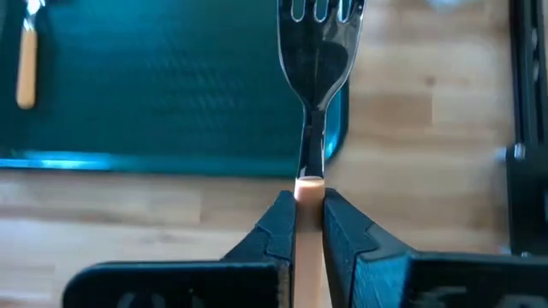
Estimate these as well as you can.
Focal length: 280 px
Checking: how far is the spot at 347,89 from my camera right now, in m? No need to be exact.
0.30 m.
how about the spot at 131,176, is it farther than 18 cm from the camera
Yes.
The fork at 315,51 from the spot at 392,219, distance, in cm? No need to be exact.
26 cm.
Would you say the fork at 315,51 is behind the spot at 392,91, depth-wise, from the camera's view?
No.
